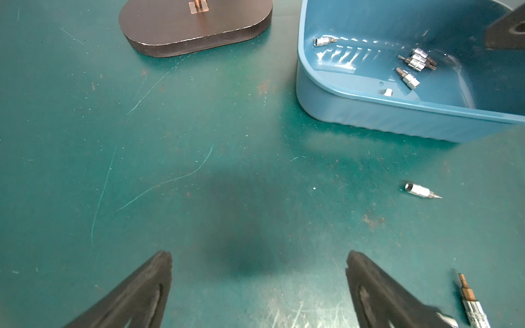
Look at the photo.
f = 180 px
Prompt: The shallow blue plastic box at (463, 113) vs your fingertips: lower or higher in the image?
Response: higher

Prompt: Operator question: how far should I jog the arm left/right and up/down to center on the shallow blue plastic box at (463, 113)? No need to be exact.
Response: 17 cm to the right and 5 cm up

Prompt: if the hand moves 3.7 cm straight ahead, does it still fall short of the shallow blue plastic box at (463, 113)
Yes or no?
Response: yes

